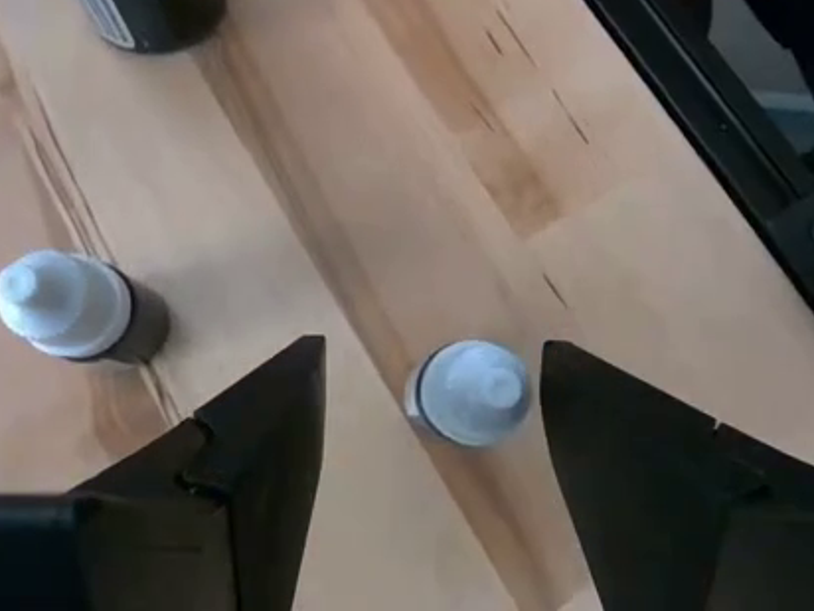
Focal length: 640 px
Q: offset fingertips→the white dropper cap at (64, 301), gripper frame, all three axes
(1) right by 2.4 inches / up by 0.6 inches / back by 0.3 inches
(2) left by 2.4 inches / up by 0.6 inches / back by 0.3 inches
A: 2
